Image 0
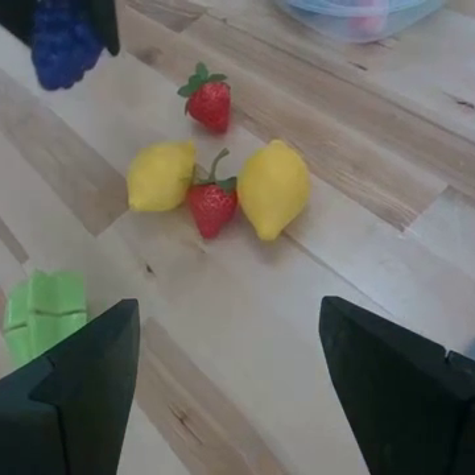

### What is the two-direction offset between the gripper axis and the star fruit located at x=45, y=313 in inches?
3.6 left, 2.6 down

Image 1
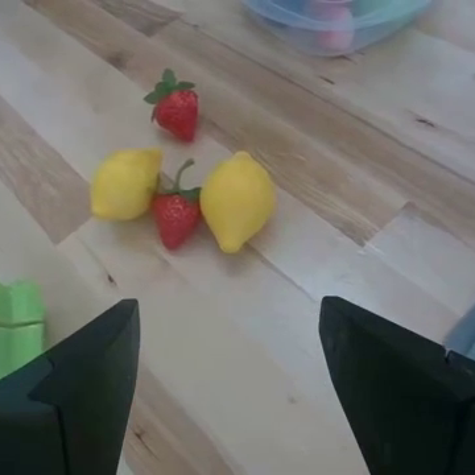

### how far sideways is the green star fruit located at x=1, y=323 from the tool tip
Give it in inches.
4.4 left

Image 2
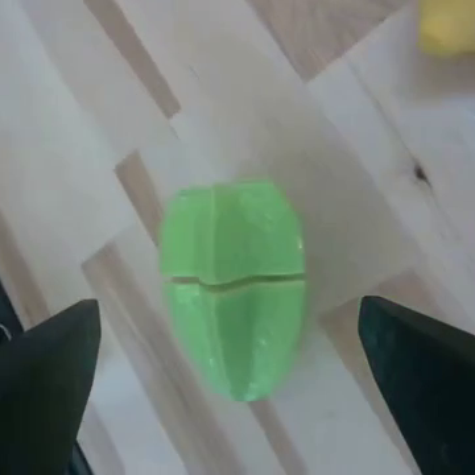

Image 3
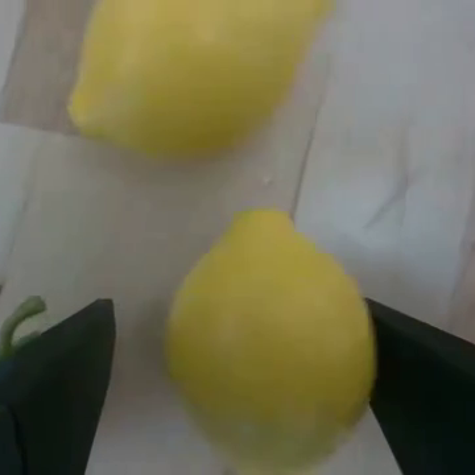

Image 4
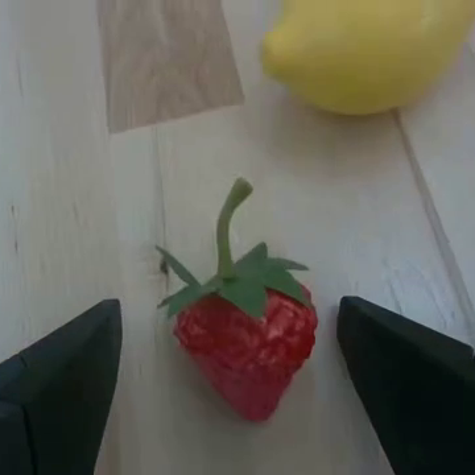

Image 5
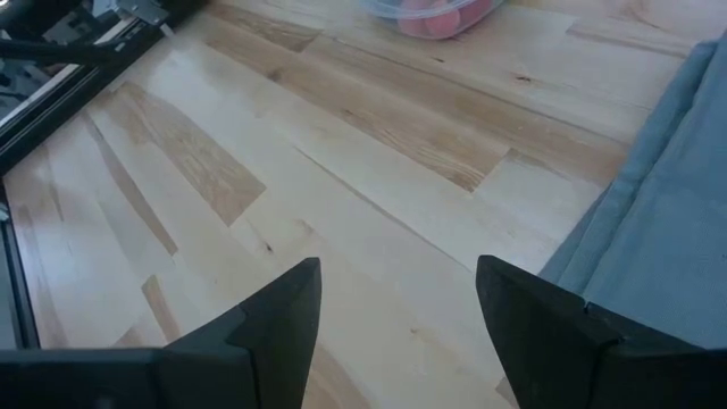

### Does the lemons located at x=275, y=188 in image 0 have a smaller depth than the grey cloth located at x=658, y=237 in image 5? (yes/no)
no

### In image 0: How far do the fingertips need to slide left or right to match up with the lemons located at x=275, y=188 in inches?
1.5 right

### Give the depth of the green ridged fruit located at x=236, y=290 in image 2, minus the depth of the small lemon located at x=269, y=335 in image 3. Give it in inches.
2.1

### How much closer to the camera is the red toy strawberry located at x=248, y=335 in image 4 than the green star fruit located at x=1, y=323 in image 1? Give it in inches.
5.5

